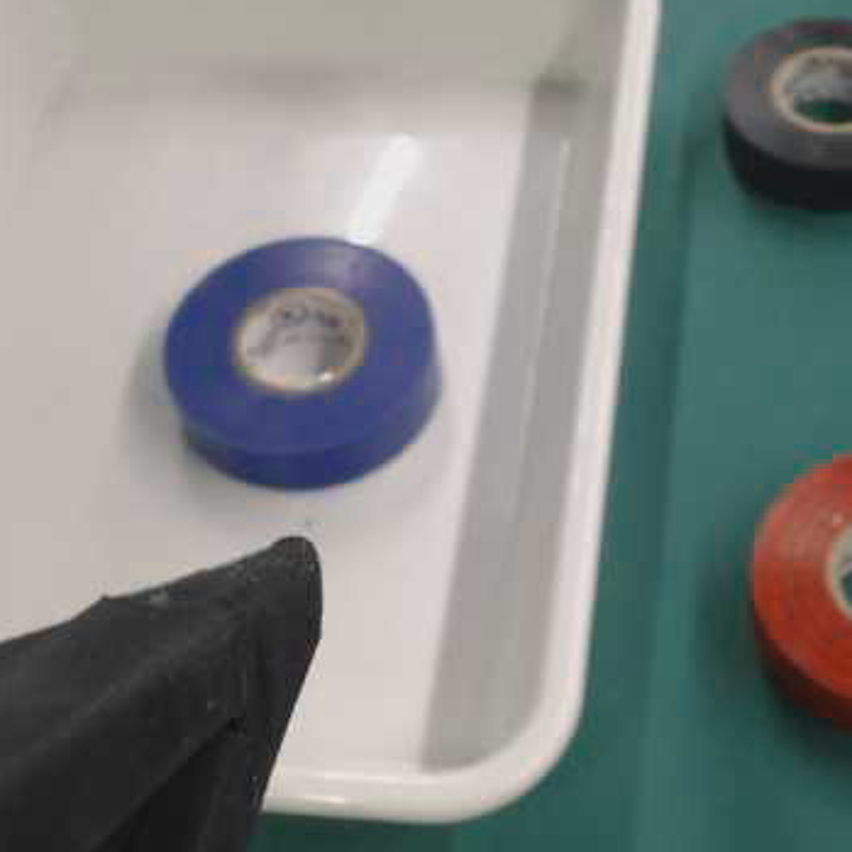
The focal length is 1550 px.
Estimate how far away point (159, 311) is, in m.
0.461
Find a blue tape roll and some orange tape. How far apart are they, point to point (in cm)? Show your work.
Blue tape roll: at (301, 369), depth: about 42.6 cm
Orange tape: at (828, 523), depth: about 39.2 cm
Difference in the image plane: about 14.5 cm
Depth difference = 42.6 - 39.2 = 3.4 cm
Total distance = sqrt(difference in the image plane^2 + depth difference^2) = sqrt(14.5^2 + 3.4^2) = 14.9 cm
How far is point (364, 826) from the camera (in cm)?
37.2
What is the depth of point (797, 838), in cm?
36.6
